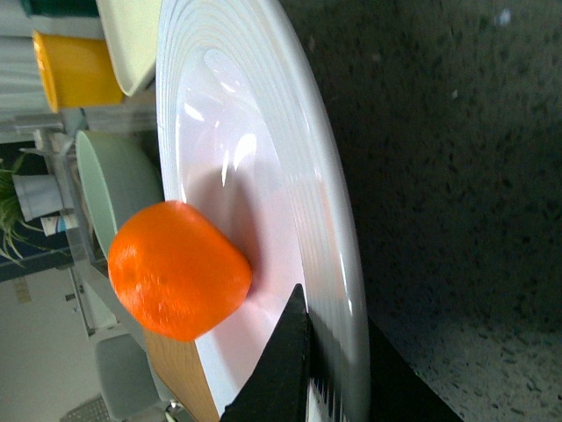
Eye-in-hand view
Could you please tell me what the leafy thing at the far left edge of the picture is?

A green plant

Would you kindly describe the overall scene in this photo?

A tilted close-up shows a shiny white dish with a bright orange, rounded item at its left side, on a dark speckled surface. Dark gripper fingers reach in from the bottom edge. Blurry containers, a yellow object and a green plant appear in the background on the left.

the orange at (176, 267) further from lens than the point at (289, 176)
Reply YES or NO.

YES

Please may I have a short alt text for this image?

A robot gripper at the rim of a white dish with a bright orange item, on a dark speckled countertop.

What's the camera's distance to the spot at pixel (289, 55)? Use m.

0.063

